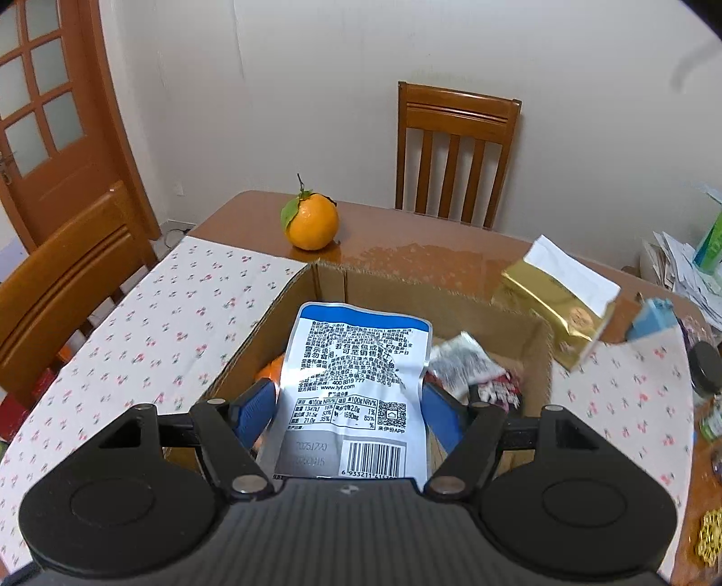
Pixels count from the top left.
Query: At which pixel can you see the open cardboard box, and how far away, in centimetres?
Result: 492,310, 30.4 cm
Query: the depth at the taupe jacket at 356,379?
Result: The camera can't see the taupe jacket from here.
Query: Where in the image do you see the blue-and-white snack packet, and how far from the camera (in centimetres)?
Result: 357,388, 13.9 cm
